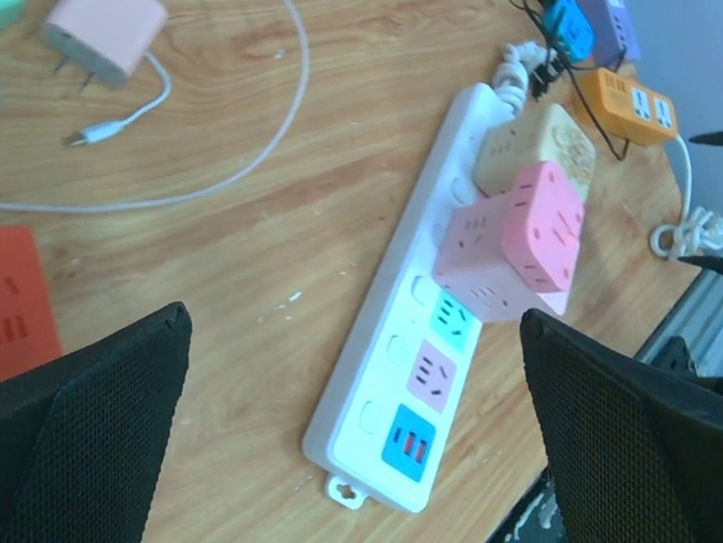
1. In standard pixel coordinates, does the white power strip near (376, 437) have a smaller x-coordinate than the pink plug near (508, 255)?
yes
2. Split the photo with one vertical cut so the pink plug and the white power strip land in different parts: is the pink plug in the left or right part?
right
